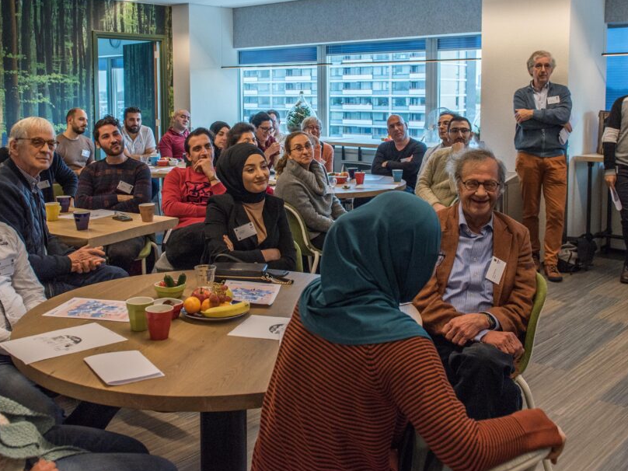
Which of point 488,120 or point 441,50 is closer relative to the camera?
point 488,120

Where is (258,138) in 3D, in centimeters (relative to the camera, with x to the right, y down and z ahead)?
(-55, -96, 723)

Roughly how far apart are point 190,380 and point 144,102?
9280mm

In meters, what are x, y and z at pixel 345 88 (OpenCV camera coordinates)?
(0.44, -2.04, 10.17)

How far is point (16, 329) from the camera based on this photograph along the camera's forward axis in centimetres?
225

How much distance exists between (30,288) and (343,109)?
7.80 metres

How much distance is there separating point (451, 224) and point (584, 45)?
4.66 m

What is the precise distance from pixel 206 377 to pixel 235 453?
530 mm

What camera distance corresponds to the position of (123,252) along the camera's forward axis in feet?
15.1

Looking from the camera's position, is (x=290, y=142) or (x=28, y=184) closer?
(x=28, y=184)

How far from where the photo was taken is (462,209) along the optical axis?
2848 mm

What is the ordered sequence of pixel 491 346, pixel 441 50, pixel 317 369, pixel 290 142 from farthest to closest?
1. pixel 441 50
2. pixel 290 142
3. pixel 491 346
4. pixel 317 369

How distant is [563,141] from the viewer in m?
6.37

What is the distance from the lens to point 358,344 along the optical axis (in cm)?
149

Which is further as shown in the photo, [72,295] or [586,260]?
[586,260]

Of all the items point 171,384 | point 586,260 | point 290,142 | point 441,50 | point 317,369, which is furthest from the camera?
point 441,50

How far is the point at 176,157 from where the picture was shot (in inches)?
354

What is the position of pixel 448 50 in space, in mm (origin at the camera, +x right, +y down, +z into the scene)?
(1638, -2254, 8950)

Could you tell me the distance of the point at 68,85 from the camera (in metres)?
9.39

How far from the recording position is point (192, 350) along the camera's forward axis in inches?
82.0

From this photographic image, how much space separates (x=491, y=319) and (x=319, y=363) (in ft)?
4.09

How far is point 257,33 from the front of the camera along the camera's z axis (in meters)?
10.5

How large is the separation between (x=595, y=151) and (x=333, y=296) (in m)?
6.18
